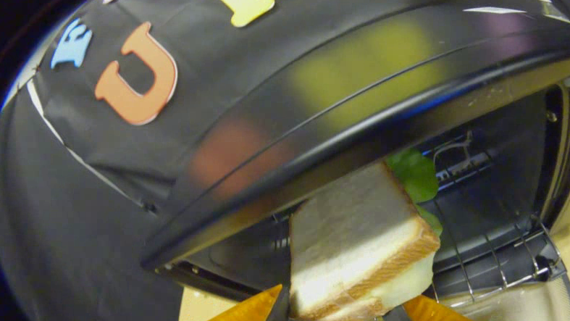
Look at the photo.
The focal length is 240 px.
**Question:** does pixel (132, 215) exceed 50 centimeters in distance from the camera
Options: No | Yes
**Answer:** Yes

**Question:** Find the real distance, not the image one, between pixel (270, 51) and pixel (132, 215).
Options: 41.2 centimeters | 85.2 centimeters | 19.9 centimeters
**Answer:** 85.2 centimeters

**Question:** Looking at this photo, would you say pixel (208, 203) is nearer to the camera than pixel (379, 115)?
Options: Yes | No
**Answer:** No

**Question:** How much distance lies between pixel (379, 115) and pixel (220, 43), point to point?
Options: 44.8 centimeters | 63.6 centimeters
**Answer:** 63.6 centimeters

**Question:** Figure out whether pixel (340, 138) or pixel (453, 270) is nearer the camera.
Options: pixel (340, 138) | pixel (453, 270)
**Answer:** pixel (340, 138)

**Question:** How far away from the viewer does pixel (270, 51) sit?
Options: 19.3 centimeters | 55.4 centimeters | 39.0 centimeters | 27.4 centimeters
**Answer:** 55.4 centimeters

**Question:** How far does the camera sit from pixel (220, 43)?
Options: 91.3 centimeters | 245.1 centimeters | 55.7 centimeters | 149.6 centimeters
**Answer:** 55.7 centimeters

